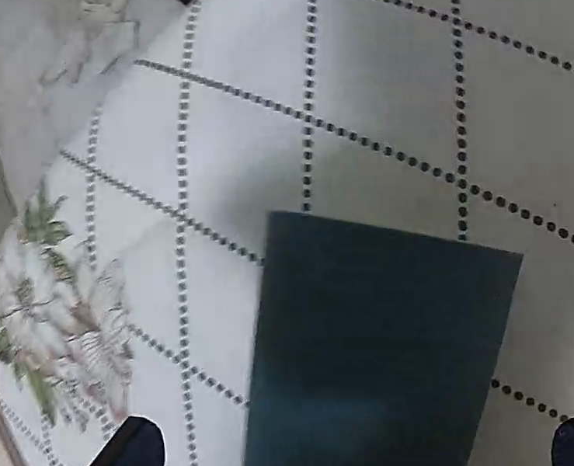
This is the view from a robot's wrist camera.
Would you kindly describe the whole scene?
A pale cloth with crossing lines of dark dots fills most of the view, with printed flowers and green leaves at the left. A plain dark teal object with straight edges is near the bottom centre. Dark gripper tips show at the bottom corners.
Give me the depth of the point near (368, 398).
Around 11.0 centimeters.
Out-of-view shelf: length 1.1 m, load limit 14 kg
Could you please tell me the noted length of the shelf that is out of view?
1.1 m
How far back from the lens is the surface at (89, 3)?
Around 65.5 centimeters.
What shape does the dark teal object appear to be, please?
Four-sided, roughly rectangular
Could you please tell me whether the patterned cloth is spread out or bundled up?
Spread out
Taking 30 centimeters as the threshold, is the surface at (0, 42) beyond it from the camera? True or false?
True.
